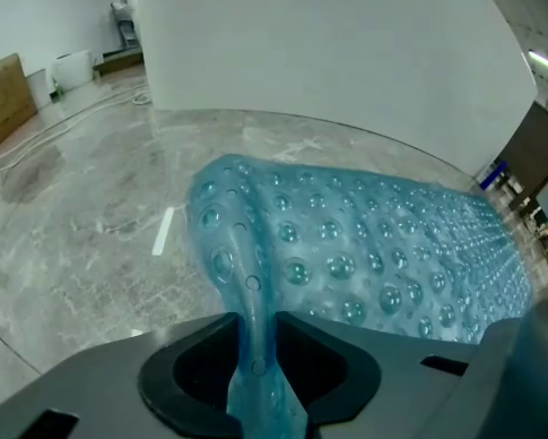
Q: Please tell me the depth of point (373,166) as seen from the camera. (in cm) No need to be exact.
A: Approx. 30 centimetres
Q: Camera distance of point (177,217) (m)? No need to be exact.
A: Approx. 0.16 metres
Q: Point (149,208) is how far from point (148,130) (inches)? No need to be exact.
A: Approx. 9 inches
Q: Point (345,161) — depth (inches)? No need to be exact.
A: Approx. 11 inches
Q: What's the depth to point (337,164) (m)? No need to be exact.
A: Approx. 0.27 metres
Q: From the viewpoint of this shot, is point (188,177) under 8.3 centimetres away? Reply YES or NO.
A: NO
